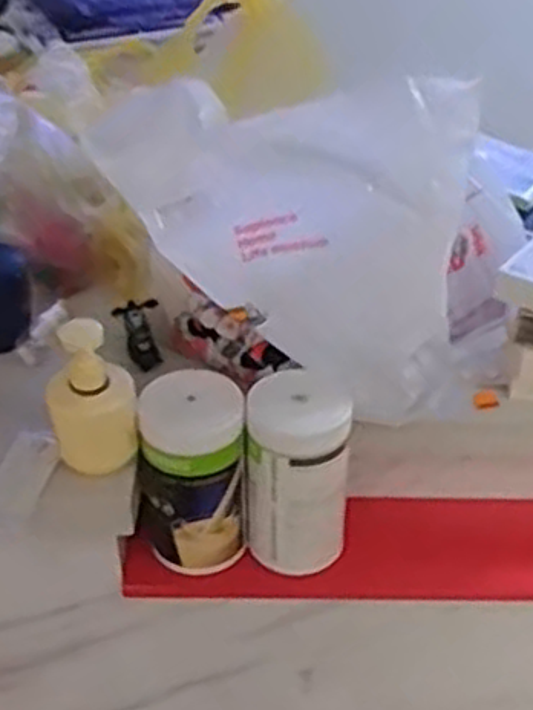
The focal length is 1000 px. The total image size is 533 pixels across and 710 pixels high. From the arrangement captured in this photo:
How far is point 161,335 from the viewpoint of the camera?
97.3 centimetres

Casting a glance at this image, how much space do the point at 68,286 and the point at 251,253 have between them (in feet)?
0.831

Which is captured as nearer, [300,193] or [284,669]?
[300,193]

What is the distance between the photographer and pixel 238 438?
2.820 ft

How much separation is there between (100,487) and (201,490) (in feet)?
0.288

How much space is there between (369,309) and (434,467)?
8.00 inches

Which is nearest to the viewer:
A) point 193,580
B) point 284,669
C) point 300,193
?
point 300,193

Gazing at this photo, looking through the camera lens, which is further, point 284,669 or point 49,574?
point 284,669

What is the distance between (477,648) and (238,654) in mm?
252

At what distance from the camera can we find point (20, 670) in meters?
1.040

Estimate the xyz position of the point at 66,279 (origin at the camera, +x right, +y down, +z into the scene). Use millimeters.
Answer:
(-201, -74, 1033)

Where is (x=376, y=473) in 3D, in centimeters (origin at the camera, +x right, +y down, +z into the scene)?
(11.0, 12.0, 99.6)

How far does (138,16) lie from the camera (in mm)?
1489

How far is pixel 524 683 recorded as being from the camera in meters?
1.062

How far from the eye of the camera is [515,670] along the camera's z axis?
1045 millimetres

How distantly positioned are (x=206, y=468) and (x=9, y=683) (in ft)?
1.285

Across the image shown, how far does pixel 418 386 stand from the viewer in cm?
91.0

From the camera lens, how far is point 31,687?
1.058 m

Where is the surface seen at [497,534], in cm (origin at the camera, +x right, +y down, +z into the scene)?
(23.8, 18.6, 101.2)

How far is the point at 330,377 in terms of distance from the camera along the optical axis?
0.916m

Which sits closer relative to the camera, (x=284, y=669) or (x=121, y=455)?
(x=121, y=455)

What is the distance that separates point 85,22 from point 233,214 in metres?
0.729

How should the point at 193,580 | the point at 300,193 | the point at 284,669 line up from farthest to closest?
the point at 284,669
the point at 193,580
the point at 300,193
